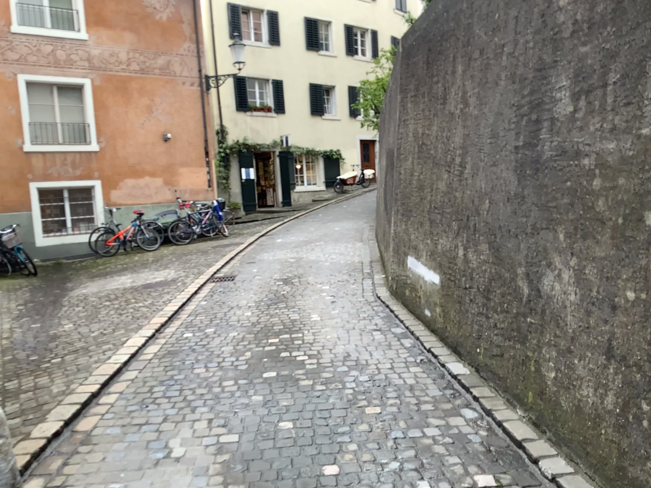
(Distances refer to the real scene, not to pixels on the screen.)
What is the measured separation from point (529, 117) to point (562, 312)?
3.60ft

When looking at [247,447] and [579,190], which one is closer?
[579,190]

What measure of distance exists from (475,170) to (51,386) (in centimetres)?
330

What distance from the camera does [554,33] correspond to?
2.76 m

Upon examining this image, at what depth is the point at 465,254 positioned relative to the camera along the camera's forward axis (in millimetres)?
3797

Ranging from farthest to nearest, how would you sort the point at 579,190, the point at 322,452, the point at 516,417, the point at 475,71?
the point at 475,71, the point at 516,417, the point at 322,452, the point at 579,190

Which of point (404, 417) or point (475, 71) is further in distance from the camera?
point (475, 71)

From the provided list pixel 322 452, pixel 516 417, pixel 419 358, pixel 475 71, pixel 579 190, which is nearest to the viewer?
pixel 579 190

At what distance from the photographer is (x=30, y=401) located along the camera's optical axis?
3514mm

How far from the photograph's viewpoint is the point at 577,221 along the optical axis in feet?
8.26

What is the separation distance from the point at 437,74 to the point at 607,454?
3.21 meters

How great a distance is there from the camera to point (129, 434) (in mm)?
3041

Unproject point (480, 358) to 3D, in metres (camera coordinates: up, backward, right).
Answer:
(-0.75, -3.53, 1.06)

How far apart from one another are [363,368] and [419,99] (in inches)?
100

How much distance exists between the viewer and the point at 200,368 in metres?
4.07

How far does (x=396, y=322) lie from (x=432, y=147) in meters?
1.61

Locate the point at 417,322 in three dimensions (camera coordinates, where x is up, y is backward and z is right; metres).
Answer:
(-0.71, -4.83, 0.87)

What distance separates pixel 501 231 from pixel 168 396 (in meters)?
2.39

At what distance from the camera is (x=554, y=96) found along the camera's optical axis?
274 cm

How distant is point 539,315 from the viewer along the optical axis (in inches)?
111

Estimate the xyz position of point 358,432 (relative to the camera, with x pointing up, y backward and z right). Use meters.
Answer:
(-1.04, -2.98, 0.21)

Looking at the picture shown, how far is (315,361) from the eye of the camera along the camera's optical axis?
4.11m
